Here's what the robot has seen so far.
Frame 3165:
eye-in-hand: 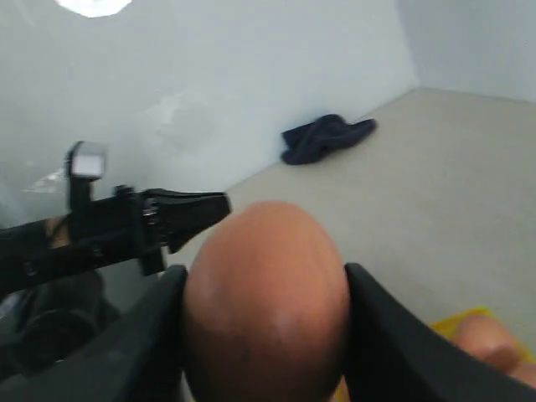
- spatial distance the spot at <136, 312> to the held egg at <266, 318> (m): 0.028
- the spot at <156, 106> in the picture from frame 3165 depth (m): 0.797
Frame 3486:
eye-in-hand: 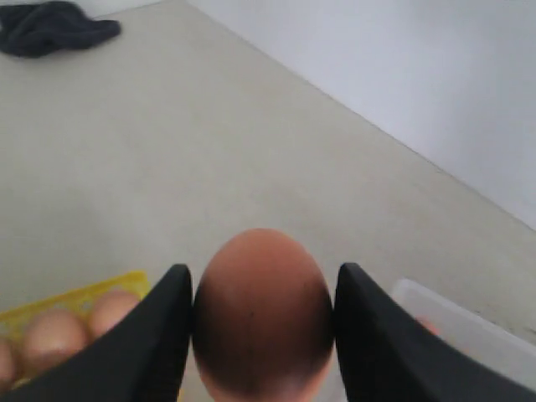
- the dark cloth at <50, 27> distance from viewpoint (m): 0.688
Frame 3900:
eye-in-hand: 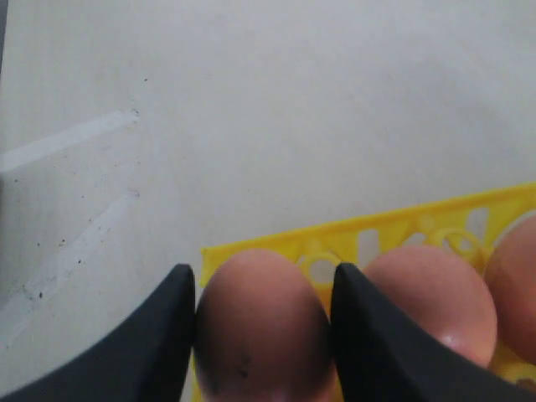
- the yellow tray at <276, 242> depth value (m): 0.207
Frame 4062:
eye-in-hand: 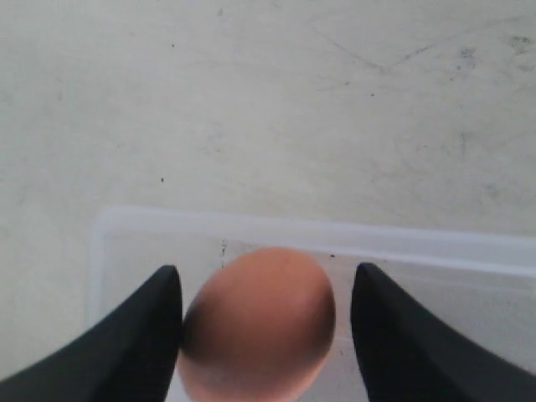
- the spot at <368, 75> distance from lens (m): 0.147
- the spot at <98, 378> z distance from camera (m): 0.066
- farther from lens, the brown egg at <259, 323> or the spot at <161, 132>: spot at <161, 132>
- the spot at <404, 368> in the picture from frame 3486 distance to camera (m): 0.071
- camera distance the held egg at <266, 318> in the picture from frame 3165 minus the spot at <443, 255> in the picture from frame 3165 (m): -0.408
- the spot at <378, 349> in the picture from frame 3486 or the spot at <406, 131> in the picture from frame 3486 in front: spot at <378, 349> in the picture from frame 3486
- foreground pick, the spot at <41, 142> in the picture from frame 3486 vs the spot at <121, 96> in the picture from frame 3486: spot at <41, 142> in the picture from frame 3486
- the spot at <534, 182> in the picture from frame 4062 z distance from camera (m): 0.124
